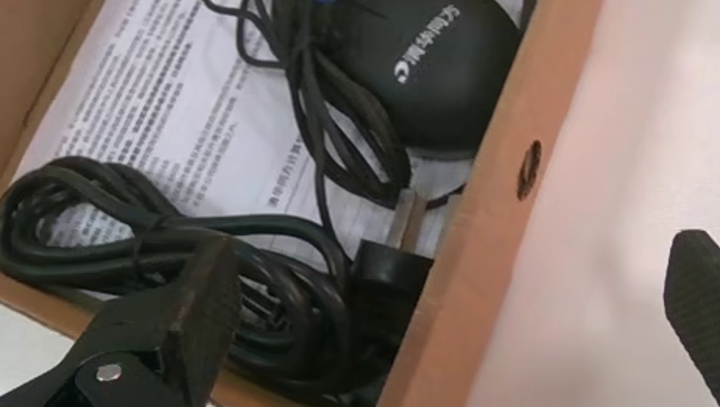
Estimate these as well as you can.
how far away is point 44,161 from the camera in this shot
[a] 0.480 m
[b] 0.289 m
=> [b] 0.289 m
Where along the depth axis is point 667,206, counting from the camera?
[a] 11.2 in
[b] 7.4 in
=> [b] 7.4 in
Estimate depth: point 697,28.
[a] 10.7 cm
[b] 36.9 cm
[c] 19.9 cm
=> [c] 19.9 cm
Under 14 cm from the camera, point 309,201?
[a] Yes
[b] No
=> [b] No
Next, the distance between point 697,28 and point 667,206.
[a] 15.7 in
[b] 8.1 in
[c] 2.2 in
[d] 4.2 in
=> [c] 2.2 in
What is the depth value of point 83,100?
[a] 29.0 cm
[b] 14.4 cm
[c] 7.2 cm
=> [a] 29.0 cm
